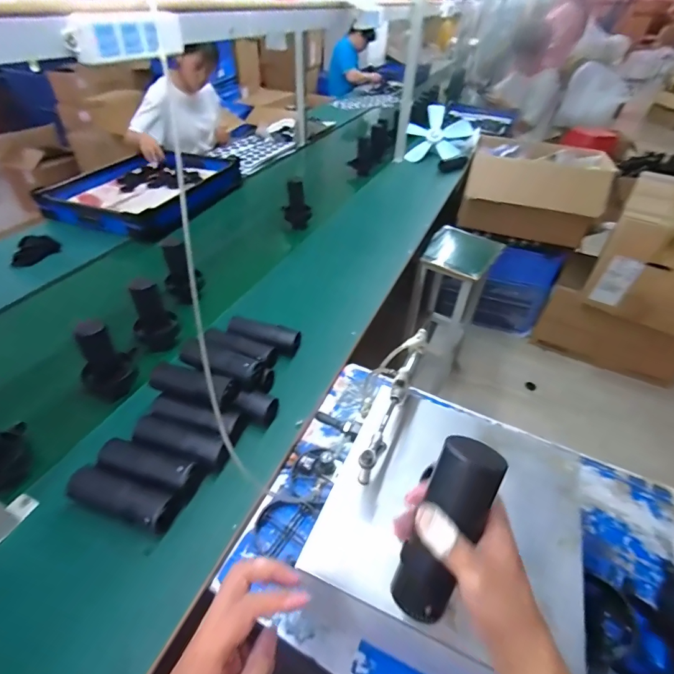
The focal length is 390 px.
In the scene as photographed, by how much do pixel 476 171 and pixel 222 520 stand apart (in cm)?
171.3

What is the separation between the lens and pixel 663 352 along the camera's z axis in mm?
1595

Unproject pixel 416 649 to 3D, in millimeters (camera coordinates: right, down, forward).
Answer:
(104, 408, 507)

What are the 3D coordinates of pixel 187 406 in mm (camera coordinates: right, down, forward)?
(-277, 128, 718)

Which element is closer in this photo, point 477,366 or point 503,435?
point 503,435

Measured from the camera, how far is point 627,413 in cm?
159.5

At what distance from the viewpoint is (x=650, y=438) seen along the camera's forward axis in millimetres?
1478

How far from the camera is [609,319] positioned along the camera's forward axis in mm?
1662

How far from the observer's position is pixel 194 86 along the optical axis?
180.6 centimetres

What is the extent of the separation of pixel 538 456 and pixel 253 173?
1710mm

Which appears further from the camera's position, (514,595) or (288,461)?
(288,461)

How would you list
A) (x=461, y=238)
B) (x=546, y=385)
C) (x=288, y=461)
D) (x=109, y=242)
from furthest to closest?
(x=546, y=385) → (x=461, y=238) → (x=109, y=242) → (x=288, y=461)

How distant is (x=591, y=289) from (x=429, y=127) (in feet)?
3.828

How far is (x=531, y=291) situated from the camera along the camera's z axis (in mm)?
1991

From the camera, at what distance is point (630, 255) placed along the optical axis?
61.34 inches

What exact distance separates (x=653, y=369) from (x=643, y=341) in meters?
0.130

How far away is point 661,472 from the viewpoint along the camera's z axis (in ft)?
4.534

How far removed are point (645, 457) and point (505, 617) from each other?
5.089 ft

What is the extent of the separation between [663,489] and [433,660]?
519mm

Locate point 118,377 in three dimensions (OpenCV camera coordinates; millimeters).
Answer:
(-426, 78, 757)

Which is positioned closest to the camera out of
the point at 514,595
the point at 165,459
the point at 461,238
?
the point at 514,595

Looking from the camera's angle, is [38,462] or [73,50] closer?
[73,50]

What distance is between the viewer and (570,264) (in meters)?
2.147
